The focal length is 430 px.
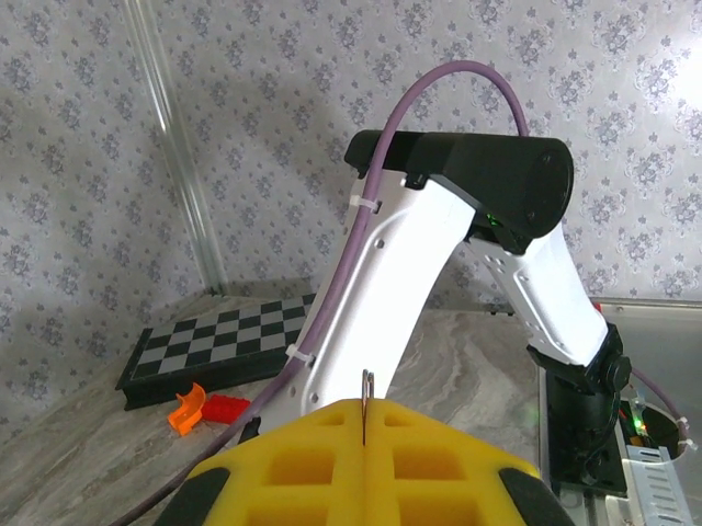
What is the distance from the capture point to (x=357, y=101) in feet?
2.533

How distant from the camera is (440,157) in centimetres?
21.7

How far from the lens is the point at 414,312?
0.837 ft

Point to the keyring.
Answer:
[365, 386]

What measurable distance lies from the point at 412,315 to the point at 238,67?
0.746 metres

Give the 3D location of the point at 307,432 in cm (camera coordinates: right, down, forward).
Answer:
(-0.8, 2.9, 7.5)

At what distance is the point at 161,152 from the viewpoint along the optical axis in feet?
2.995

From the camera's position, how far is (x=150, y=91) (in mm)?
878

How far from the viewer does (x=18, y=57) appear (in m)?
0.654

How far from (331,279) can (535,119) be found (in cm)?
57.5

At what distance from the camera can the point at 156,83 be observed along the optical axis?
876mm

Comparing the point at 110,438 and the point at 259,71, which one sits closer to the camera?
the point at 110,438

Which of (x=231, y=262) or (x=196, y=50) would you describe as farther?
(x=231, y=262)

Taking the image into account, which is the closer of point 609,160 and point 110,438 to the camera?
point 110,438

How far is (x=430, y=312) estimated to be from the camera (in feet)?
2.586

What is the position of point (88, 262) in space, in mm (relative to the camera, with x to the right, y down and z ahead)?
(-479, -2, 763)

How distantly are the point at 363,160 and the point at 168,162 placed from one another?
2.632 ft

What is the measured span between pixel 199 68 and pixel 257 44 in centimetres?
14.2
